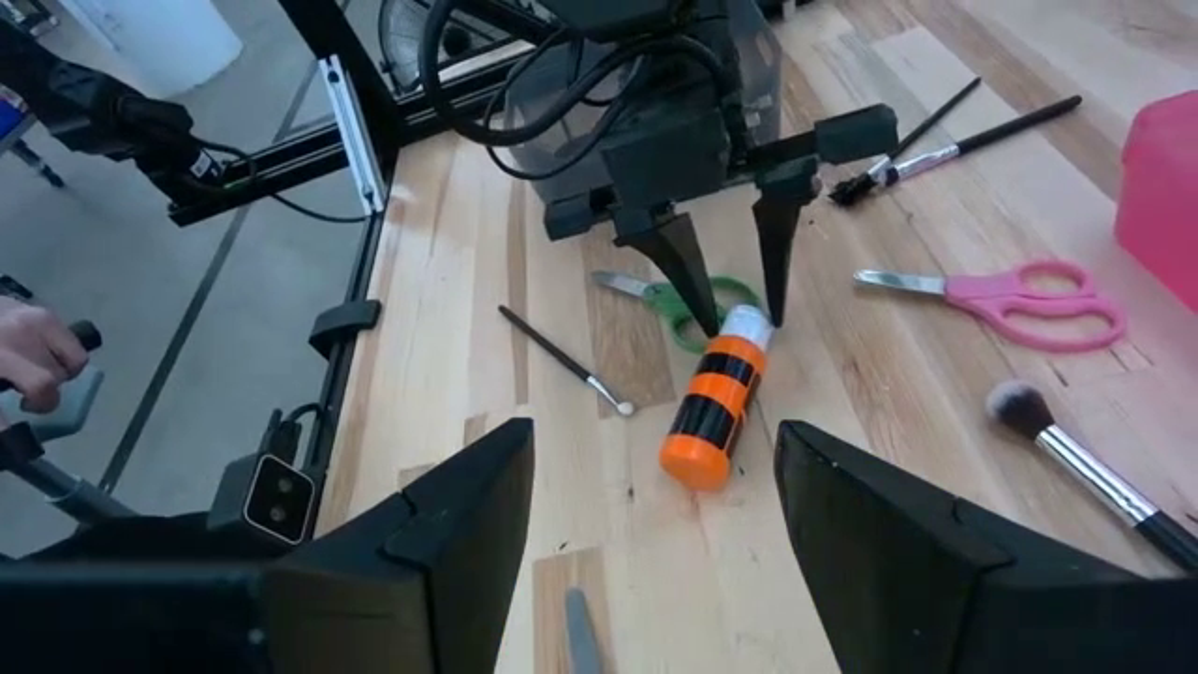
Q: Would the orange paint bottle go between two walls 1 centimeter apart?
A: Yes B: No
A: B
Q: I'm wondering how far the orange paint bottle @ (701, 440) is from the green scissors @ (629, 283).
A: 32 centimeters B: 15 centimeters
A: B
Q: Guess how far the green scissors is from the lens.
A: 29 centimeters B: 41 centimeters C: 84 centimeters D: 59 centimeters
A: B
